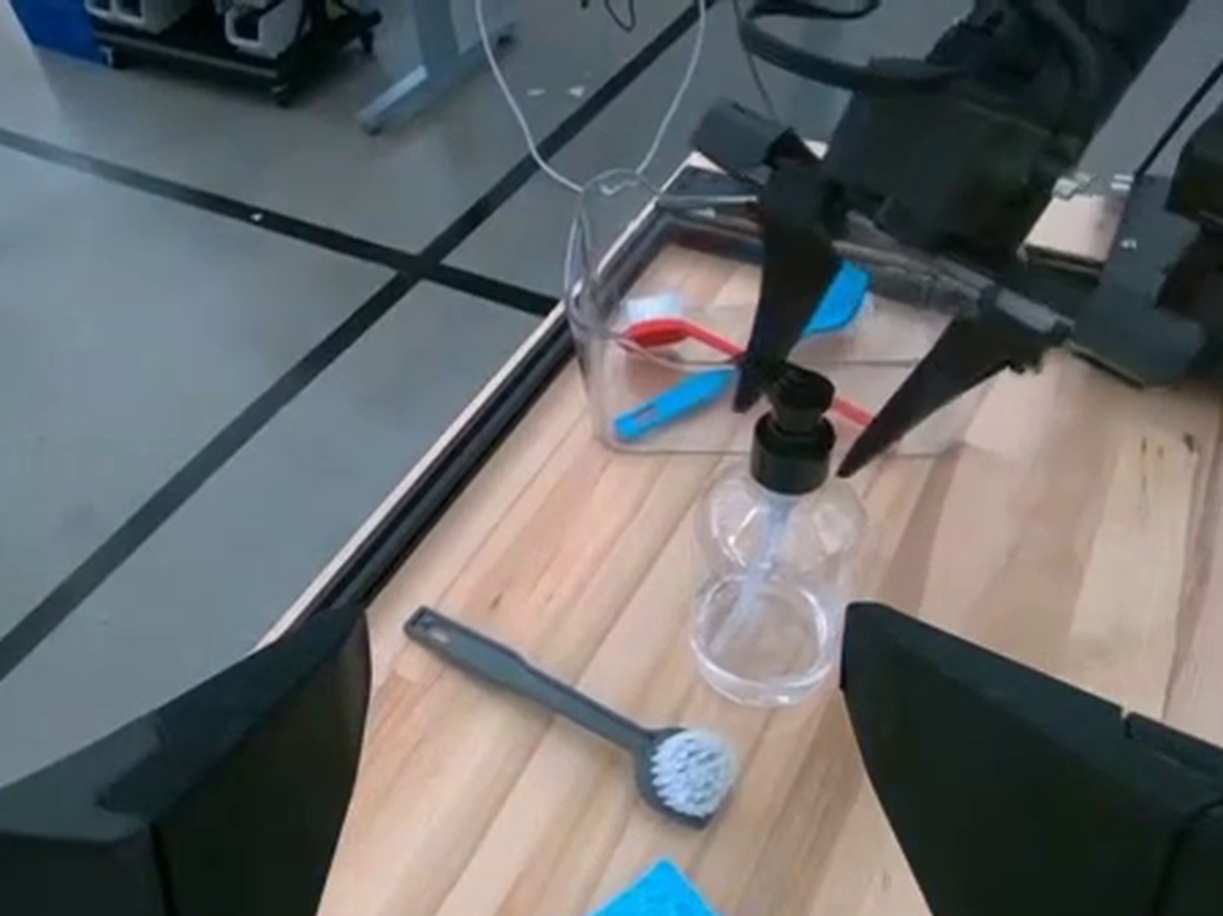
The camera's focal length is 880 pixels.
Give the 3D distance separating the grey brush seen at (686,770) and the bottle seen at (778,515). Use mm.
124mm
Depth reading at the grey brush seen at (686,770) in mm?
391mm
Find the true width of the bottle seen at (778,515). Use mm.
67mm
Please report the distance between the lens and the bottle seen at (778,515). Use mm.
355mm
